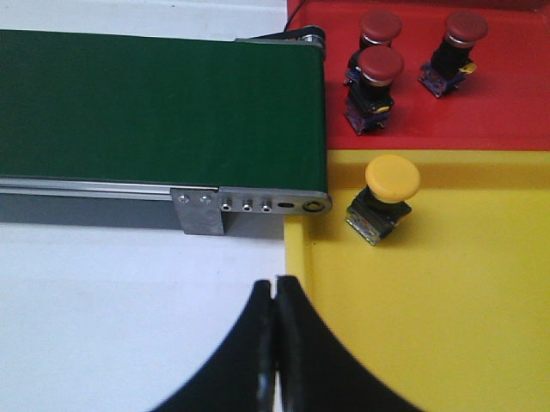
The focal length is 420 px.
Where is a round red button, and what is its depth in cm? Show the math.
Position in the image: (381, 25)
Opposite edges: (360, 26), (401, 26)
Apparent size = 401 - 360 = 41 px
True size: about 3.6 cm
Distance = focal length * true size / apparent size = 420 * 3.6 / 41 = 36.9 cm
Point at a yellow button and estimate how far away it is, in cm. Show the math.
Position in the image: (392, 178)
Opposite edges: (366, 178), (419, 178)
Apparent size = 419 - 366 = 53 px
True size: about 3.6 cm
Distance = focal length * true size / apparent size = 420 * 3.6 / 53 = 28.5 cm
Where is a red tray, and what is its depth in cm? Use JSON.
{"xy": [499, 112], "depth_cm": 43.0}
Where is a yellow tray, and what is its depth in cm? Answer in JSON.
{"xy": [440, 308], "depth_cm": 32.4}
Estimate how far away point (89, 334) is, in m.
0.311
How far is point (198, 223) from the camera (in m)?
0.336
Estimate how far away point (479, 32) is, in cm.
37.6
